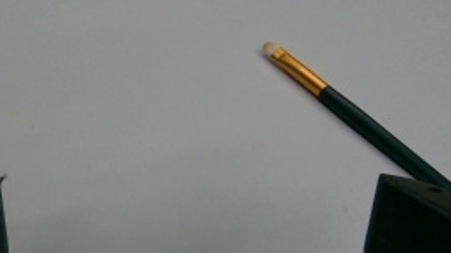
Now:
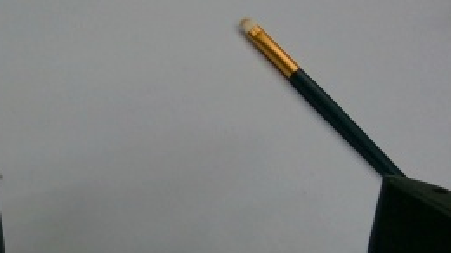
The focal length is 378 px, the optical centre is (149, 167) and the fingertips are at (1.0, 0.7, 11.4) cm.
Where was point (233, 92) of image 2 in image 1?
[259, 110]
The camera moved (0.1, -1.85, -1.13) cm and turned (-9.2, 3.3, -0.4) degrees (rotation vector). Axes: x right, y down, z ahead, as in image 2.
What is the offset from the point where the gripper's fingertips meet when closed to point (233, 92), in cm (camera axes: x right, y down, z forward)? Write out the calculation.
In image 1: (259, 110)
Lens distortion: small
With the camera's turn undone = (259, 110) rotated by (9.2, -3.3, 0.4) degrees = (240, 48)
Shift in y = 48 - 92 = -44 px
Pixels from centre = 48 - 167 = -119 px
Depth = (focal length · move down - pixels from centre · move ahead) / shift = (378 · (-1.85) - (-119) · (-1.13)) / (-44) = (-699.3 - 134.47) / (-44) = -833.77 / (-44) = 18.9 cm
Right of the camera = (x - centre x) · depth / focal length = (233 - 149) · 18.9 / 378 = 4.2 cm
Down from the camera = (y - centre y) · depth / focal length = (92 - 167) · 18.9 / 378 = -3.8 cm
Offset = (right, down, depth) - fingertips = (4.2, -3.8, 18.9) - (1.0, 0.7, 11.4) = (3.2, -4.5, 7.5) cm
Between the fingers? no
